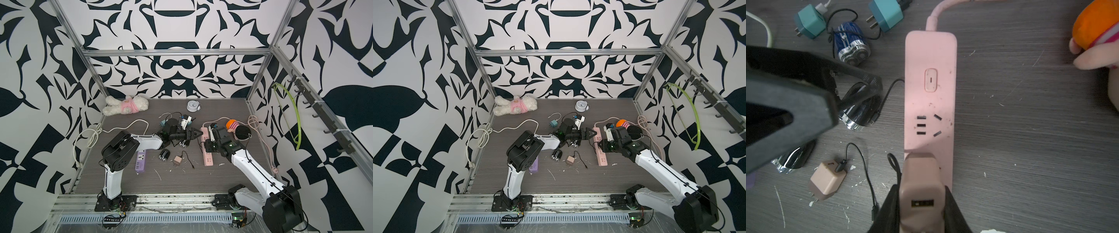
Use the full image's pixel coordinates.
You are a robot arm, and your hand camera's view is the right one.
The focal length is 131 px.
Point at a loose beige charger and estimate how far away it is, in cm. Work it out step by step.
Location: (826, 179)
Endpoints: (814, 171), (838, 187)
Span in the image = sqrt((838 - 814)**2 + (187 - 171)**2) = 29 px
True span ~ 4.6 cm
Distance from the camera = focal length * true span / span in the image = 131 * 4.6 / 29 = 20.8 cm
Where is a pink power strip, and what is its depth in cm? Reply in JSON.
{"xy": [930, 101], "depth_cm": 10.5}
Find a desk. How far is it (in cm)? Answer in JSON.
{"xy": [1028, 131], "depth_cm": 18.1}
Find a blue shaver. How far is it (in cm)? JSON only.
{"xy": [851, 45], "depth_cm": 21.8}
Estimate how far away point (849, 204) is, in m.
0.227
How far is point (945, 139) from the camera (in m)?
0.107
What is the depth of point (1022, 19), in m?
0.198
